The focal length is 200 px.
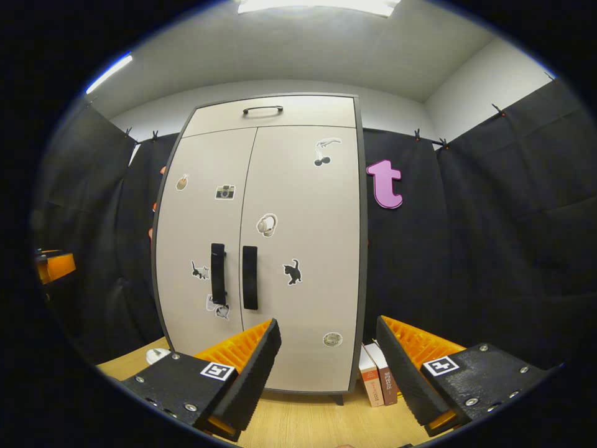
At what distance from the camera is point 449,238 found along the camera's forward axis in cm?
78.0

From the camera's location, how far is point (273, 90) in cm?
157.9

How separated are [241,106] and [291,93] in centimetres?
16.7

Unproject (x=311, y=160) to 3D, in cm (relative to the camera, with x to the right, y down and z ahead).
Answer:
(2.7, -16.9, 44.7)

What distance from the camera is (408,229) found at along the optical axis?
2.664 ft

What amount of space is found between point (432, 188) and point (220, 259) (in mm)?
1020

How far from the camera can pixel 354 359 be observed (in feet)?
1.15

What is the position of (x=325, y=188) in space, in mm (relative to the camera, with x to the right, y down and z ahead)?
(59, -90, 430)

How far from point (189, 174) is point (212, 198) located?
12.3cm

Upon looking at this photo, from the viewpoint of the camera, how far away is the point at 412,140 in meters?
0.95

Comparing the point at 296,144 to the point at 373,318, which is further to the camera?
the point at 373,318

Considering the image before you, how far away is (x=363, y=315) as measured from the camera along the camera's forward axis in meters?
0.37

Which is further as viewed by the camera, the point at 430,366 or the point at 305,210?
the point at 305,210

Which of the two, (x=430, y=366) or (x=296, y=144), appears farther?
(x=296, y=144)

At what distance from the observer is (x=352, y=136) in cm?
45.1

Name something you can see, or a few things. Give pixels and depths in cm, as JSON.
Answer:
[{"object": "black handle", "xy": [262, 110], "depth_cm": 49.9}, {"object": "beige double-door shoe cabinet", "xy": [291, 205], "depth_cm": 43.1}]

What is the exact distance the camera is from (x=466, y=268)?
674mm

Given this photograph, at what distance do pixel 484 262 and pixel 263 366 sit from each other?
0.99m
